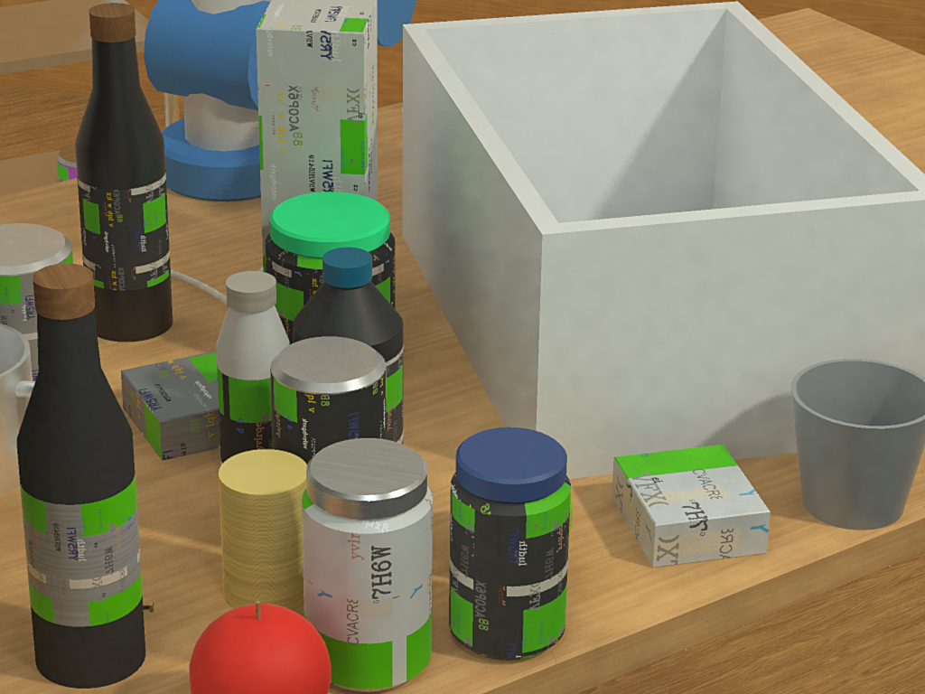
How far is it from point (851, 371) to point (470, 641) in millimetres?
320

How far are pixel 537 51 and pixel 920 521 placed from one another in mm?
495

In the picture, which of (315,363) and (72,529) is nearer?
(72,529)

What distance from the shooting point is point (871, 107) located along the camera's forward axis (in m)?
2.011

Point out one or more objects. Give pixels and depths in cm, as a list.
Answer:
- box [690,505]: 135.0 cm
- jar [369,561]: 118.7 cm

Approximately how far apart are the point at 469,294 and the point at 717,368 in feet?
0.681

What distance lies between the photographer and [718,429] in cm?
144.5

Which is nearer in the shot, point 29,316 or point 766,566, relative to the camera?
point 766,566

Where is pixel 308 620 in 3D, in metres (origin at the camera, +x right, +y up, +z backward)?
(-0.083, -0.146, -1.227)

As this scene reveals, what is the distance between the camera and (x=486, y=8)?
4264 millimetres

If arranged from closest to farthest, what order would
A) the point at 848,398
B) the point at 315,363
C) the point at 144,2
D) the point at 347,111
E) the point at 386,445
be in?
the point at 386,445, the point at 315,363, the point at 848,398, the point at 347,111, the point at 144,2

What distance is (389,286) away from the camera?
5.046 ft

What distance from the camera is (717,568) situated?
1.344 metres

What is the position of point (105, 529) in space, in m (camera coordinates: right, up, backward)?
(-0.186, -0.095, -1.191)

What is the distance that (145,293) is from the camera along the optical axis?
62.21 inches

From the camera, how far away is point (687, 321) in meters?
1.403

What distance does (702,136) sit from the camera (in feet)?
5.791

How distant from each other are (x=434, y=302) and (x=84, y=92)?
308.4cm
